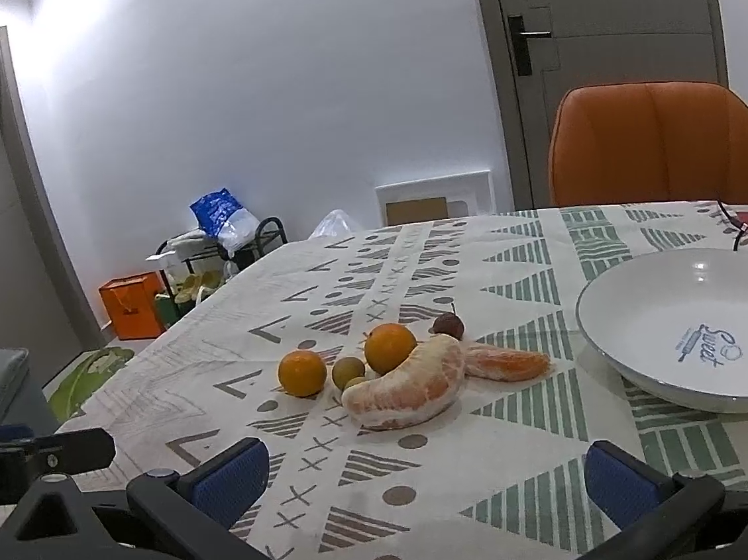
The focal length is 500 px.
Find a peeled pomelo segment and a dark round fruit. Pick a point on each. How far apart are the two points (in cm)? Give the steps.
Peeled pomelo segment: pixel (423, 388), depth ≈ 32.1 cm
Dark round fruit: pixel (452, 319), depth ≈ 40.4 cm
Gap in the image plane ≈ 5.1 cm
Depth gap = 40.4 − 32.1 = 8.3 cm
Total distance = √(gap in the image plane² + depth gap²) = √(5.1² + 8.3²) = 9.7 cm
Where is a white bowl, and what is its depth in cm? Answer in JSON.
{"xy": [717, 331], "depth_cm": 33.2}
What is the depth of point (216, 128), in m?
1.930
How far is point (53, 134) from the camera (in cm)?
206.9
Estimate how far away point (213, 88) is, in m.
1.840
